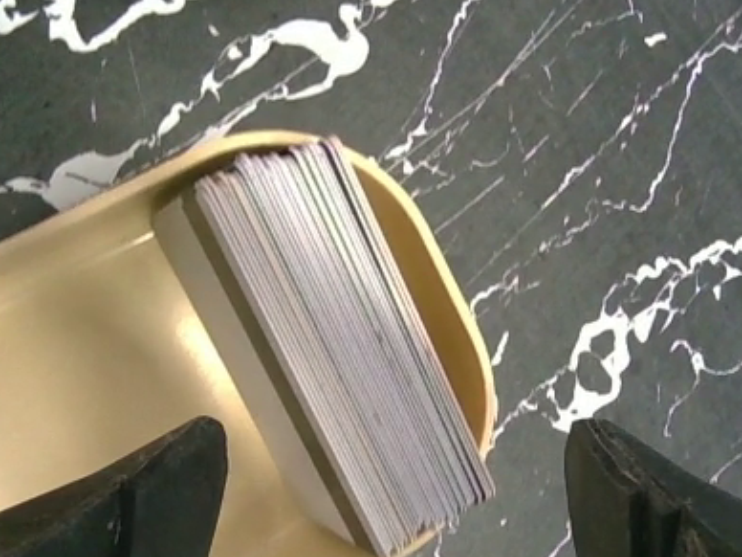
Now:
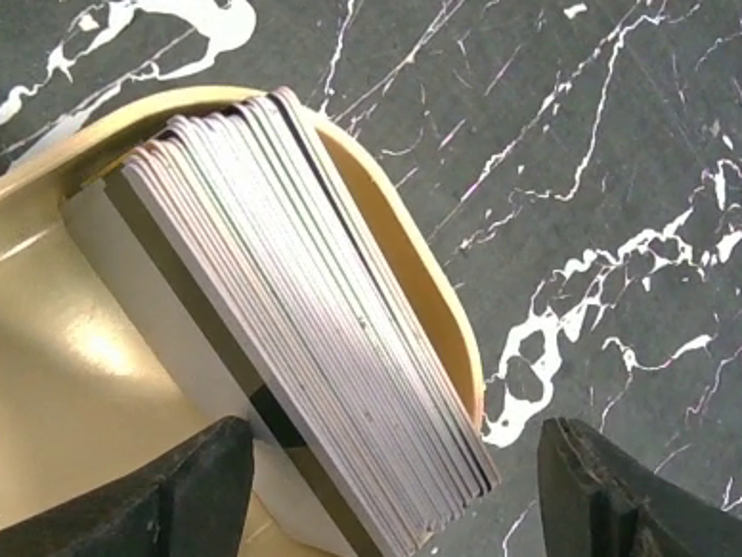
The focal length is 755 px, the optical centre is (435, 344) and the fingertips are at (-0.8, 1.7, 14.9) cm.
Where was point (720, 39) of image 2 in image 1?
out of view
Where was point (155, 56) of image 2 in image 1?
[285, 79]
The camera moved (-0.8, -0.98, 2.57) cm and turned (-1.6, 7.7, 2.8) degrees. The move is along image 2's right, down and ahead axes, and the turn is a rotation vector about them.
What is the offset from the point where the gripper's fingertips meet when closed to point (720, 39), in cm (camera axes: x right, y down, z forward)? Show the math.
Same point in image 1: out of view, so can't triangulate
Estimated depth ≈ 25.6 cm
Right of the camera = (x - centre x) * depth / focal length = (720 - 435) * 25.6 / 755 = 9.7 cm
Down from the camera = (y - centre y) * depth / focal length = (39 - 344) * 25.6 / 755 = -10.3 cm
Offset = (right, down, depth) - fingertips = (9.7, -10.3, 25.6) - (-0.8, 1.7, 14.9) = (10.5, -12.0, 10.7) cm
Between the fingers? no
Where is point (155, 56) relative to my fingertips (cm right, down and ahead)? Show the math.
Same point in image 1: (285, 79)
Lens distortion: small
With the camera's turn undone = (285, 79) rotated by (1.6, -7.7, -2.8) degrees = (160, 55)
Shift in x = 160 - 155 = 5 px, too small to triangulate
Estimated depth ≈ 16.5 cm
Right of the camera = (x - centre x) * depth / focal length = (155 - 435) * 16.5 / 755 = -6.1 cm
Down from the camera = (y - centre y) * depth / focal length = (56 - 344) * 16.5 / 755 = -6.3 cm
Offset = (right, down, depth) - fingertips = (-6.1, -6.3, 16.5) - (-0.8, 1.7, 14.9) = (-5.3, -8.0, 1.6) cm
Between the fingers? no
